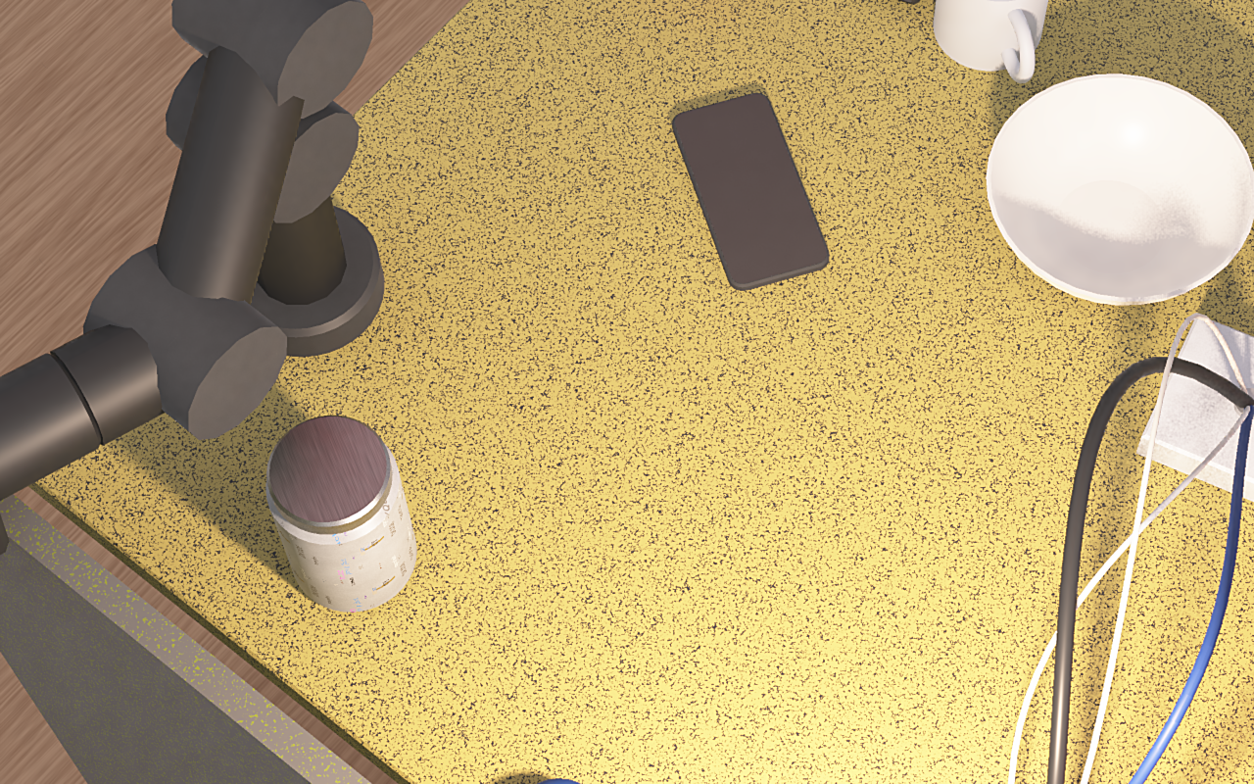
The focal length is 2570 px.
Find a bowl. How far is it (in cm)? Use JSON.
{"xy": [1121, 188], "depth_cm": 173.1}
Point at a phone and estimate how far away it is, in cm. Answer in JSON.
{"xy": [749, 192], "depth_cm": 173.3}
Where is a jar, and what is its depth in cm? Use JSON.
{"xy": [341, 513], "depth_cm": 149.9}
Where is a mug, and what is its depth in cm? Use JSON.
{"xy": [991, 33], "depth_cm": 174.4}
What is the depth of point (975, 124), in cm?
176.2
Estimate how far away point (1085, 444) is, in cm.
146.6
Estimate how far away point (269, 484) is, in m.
1.509
